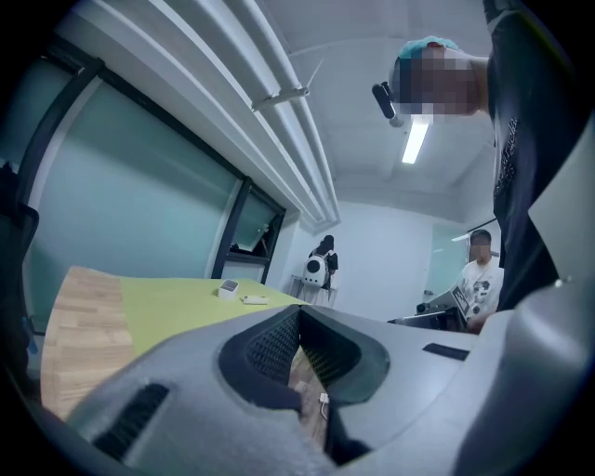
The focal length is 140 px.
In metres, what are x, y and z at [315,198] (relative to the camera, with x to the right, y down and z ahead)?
(0.274, -0.568, 2.077)

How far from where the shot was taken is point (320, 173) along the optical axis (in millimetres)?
1418

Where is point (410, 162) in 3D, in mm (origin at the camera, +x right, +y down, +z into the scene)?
(1675, -1095, 1609)

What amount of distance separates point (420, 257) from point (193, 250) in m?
3.553

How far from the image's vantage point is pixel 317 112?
1.793 metres

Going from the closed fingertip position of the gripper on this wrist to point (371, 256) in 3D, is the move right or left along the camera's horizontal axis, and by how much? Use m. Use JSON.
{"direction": "right", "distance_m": 1.465}

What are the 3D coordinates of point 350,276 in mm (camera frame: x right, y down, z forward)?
(1057, 823, 2671)

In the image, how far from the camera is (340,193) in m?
3.096

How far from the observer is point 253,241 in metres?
2.157

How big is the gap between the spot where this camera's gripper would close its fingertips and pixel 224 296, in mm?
824

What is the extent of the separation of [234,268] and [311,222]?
1740 mm

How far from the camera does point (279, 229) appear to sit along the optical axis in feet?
7.535

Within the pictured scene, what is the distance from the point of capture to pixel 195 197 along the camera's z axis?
41.36 inches

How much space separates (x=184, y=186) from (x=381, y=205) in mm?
3255

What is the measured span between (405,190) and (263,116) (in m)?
3.147

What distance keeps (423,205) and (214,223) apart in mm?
3680

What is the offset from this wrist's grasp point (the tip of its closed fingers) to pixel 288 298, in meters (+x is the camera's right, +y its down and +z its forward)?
(-0.083, 0.483, 1.019)

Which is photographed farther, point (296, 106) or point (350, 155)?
point (350, 155)

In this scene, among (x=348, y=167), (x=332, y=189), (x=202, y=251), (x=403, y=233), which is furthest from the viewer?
(x=348, y=167)

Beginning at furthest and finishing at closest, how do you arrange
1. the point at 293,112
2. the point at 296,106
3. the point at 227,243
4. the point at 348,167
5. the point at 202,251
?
the point at 348,167
the point at 227,243
the point at 202,251
the point at 293,112
the point at 296,106

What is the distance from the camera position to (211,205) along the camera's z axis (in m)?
1.216

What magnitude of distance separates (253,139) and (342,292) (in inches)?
112.65

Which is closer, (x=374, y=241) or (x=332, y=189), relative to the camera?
(x=332, y=189)

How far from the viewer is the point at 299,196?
209.0 centimetres

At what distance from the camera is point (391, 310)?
224.3 centimetres

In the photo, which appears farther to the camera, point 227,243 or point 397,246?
point 397,246

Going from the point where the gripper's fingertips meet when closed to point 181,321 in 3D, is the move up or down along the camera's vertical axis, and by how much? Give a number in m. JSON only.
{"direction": "down", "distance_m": 0.272}
